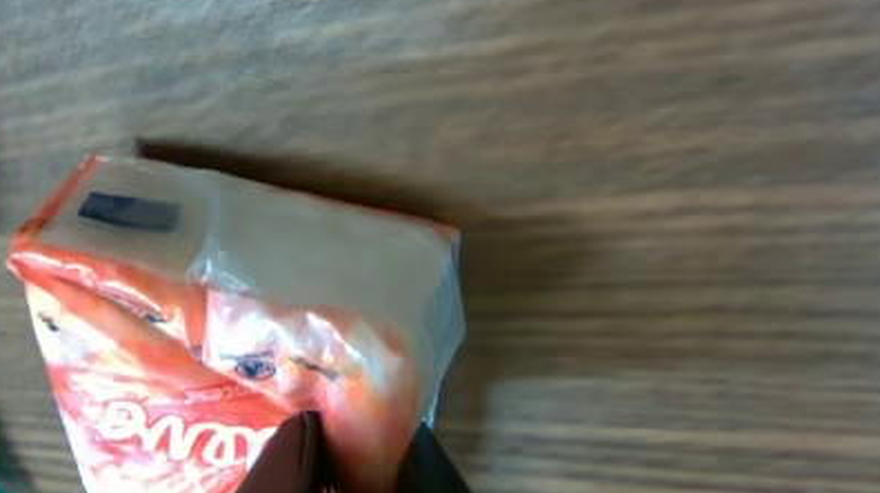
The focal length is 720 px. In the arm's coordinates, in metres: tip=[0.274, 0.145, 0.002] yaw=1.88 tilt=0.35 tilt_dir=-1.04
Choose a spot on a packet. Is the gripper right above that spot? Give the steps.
Packet: at (241, 300)
Going straight down, the gripper lands at: (353, 451)
Gap right in the image ≈ -0.012 m
Gap up in the image ≈ 0.025 m
Image right, in the arm's axes = (cos(yaw), sin(yaw)) = (cos(1.88), sin(1.88)) = (-0.304, 0.953)
Image up, in the arm's axes = (-sin(yaw), cos(yaw)) = (-0.953, -0.304)
Move = gap right · image right + gap up · image up = -0.012 · (-0.304, 0.953) + 0.025 · (-0.953, -0.304) = (-0.020, -0.019) m
Target = tip + move = (0.274, 0.145) + (-0.020, -0.019) = (0.254, 0.126) m
Length of the move = √((-0.020)² + (-0.019)²) = 0.028 m
Lined up (within 0.02 m)? 0.028 ≥ 0.02, so no
